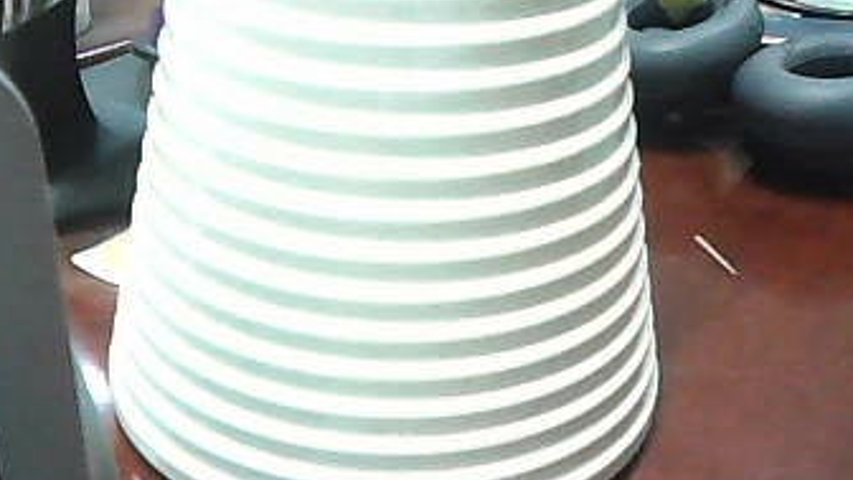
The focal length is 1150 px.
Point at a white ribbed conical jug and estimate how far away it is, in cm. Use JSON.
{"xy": [387, 333], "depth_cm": 27.0}
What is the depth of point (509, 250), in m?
0.274
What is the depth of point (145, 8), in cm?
66.2
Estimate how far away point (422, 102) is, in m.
0.254
